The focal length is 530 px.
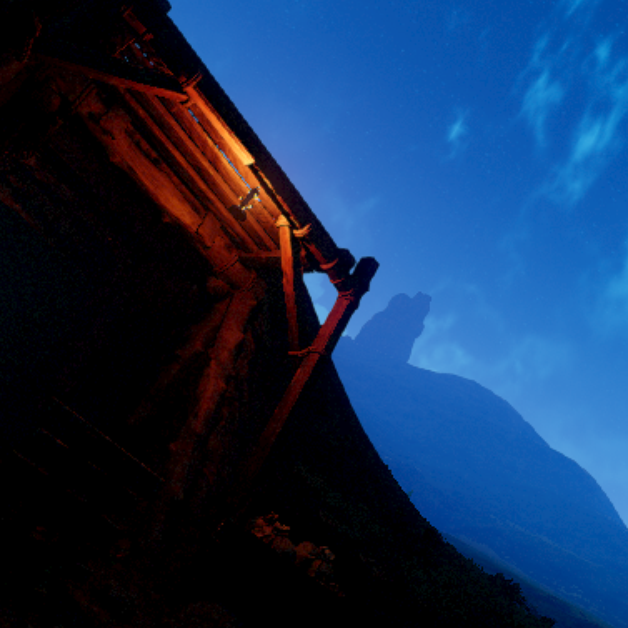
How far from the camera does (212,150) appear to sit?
6.89 m

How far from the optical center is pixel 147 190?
762cm

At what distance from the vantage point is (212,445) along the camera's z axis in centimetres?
730

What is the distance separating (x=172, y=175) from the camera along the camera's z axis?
8.03 m

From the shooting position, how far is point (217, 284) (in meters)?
8.70

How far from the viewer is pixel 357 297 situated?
7.38 meters

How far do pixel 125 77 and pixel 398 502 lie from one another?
9907 millimetres

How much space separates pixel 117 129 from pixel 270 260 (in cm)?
295

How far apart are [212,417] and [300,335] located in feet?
5.56

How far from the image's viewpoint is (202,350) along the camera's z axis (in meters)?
8.61

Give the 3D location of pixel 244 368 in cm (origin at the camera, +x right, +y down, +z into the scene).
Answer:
(-114, 85, 843)

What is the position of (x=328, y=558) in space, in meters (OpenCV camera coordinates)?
(0.12, 2.47, 5.65)

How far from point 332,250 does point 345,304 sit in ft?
2.49

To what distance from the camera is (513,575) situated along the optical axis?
2551 inches

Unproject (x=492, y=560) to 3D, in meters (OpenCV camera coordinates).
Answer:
(21.94, 30.76, 71.78)

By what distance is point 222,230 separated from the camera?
8.79m

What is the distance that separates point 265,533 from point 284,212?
11.9 ft
